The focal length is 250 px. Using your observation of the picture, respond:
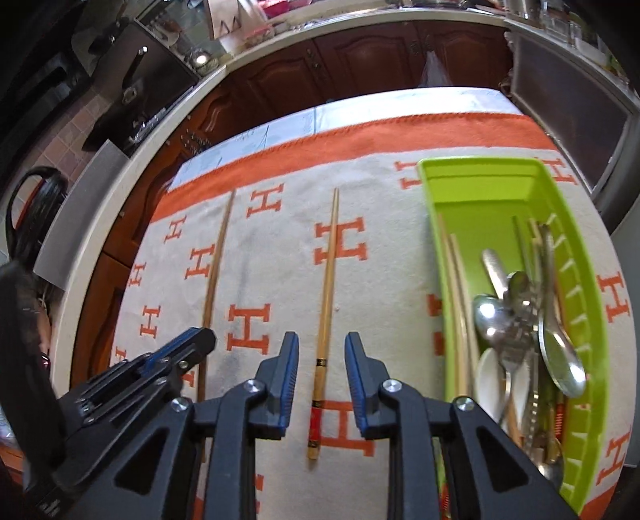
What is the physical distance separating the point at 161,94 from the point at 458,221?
3.555 feet

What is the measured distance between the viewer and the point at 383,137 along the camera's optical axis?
0.253 meters

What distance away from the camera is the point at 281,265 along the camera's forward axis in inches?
8.82

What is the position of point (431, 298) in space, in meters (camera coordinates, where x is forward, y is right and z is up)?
(0.165, 0.080, -0.016)

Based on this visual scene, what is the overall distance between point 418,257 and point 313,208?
0.115 meters

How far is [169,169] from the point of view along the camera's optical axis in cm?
50.5

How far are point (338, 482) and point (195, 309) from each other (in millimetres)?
219

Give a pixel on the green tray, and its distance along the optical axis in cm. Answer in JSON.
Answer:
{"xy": [480, 176], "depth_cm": 15.7}

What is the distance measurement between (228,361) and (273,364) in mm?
129

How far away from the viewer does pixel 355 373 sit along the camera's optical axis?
0.300 feet

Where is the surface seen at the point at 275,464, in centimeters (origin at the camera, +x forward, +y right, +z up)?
(14.7, -3.6, -14.8)

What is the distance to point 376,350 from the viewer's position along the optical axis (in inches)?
6.44

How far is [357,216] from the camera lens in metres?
0.217

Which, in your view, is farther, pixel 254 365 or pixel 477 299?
pixel 254 365

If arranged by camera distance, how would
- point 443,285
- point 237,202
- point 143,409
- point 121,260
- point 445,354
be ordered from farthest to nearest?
point 121,260
point 237,202
point 445,354
point 443,285
point 143,409

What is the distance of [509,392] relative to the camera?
4.08 inches

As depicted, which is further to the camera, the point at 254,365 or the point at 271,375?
the point at 254,365

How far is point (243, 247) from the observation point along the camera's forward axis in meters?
0.253
